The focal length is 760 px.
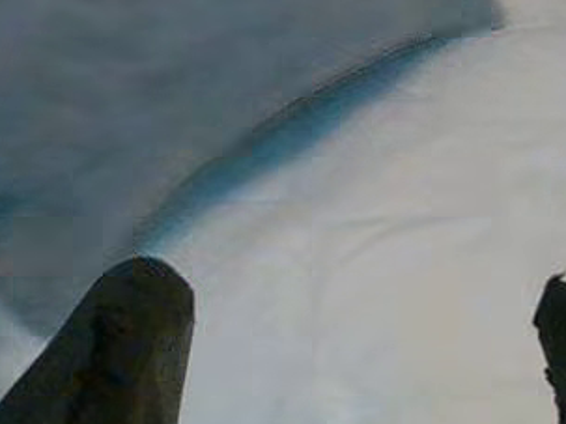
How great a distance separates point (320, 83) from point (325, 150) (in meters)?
0.041

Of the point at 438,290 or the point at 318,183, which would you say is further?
the point at 318,183

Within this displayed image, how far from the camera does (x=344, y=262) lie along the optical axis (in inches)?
14.55

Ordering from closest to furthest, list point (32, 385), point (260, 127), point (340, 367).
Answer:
point (32, 385) < point (340, 367) < point (260, 127)

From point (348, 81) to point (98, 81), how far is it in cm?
20.5

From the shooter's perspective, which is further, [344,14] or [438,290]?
[344,14]

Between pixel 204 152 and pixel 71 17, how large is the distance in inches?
3.64

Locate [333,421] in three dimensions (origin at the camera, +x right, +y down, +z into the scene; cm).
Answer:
(2.0, 8.6, 30.3)

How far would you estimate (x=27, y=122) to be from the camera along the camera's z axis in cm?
33.3

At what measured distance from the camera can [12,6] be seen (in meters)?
0.329

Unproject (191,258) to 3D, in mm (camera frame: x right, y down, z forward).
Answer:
(-47, 24, 388)

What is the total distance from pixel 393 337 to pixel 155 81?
0.531 feet

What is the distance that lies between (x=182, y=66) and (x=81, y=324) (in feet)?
0.967

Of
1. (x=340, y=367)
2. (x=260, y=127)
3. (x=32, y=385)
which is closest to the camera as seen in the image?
(x=32, y=385)

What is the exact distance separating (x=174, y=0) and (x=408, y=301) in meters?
0.178

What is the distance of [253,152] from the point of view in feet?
1.480

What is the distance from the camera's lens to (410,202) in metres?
0.400

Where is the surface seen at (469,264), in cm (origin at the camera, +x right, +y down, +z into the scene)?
(9.0, 2.6, 35.9)

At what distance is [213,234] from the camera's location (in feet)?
1.310

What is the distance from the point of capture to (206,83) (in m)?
0.375

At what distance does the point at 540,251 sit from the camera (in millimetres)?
361

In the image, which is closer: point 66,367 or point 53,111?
point 66,367

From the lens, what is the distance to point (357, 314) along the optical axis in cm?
34.2
